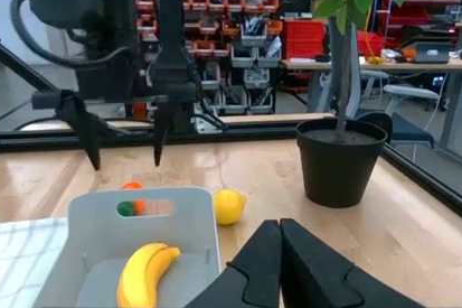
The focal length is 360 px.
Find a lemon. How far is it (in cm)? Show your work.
Pixel: (229, 199)
Edge pixels: (230, 189), (230, 224)
Size in the image = 224 - 189 = 35 px
Actual size ≈ 4.2 cm
Depth = focal length · actual size / size in the image = 360 · 4.2 / 35 = 43.2 cm
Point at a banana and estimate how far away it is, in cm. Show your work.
Pixel: (149, 261)
Edge pixels: (124, 267), (157, 281)
Size in the image = √((157 - 124)² + (281 - 267)²) = 36 px
Actual size ≈ 3.2 cm
Depth = focal length · actual size / size in the image = 360 · 3.2 / 36 = 32.0 cm
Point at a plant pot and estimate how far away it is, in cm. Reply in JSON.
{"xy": [338, 162], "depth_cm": 45.4}
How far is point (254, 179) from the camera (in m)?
0.574
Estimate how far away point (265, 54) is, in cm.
235.9
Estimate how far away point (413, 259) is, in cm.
39.0
